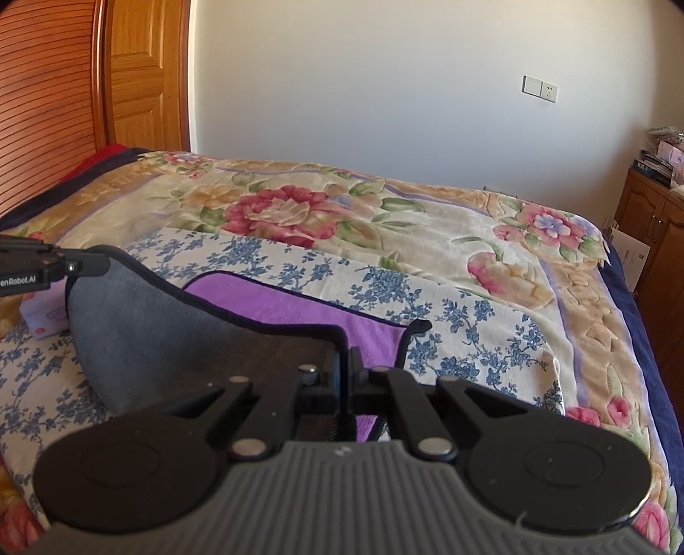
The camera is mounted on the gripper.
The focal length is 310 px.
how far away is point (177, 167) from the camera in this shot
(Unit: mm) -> 835
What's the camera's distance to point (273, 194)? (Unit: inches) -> 28.6
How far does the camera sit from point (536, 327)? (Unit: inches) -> 14.7
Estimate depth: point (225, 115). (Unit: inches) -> 64.9
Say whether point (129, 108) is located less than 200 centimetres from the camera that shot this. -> Yes
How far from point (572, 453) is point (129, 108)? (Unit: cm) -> 190.9
